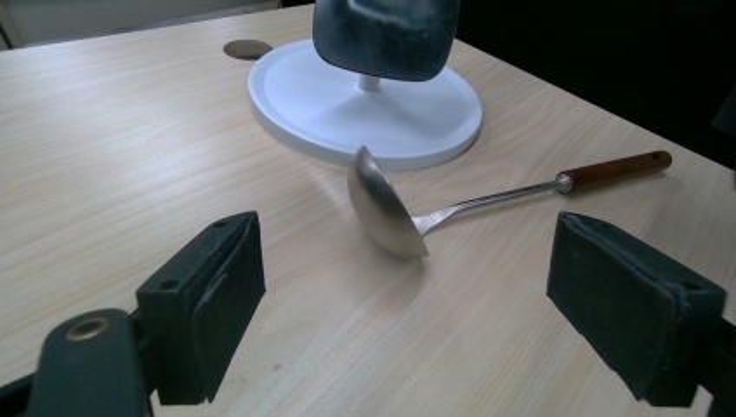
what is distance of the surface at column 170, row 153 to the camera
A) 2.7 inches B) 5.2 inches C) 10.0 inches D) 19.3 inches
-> C)
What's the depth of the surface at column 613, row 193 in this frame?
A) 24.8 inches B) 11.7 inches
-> B)
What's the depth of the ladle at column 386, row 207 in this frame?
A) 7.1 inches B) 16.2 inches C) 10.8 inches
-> A)
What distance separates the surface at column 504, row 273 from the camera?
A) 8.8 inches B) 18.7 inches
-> A)
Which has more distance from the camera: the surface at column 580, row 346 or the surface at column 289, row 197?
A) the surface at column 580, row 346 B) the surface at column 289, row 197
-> B)
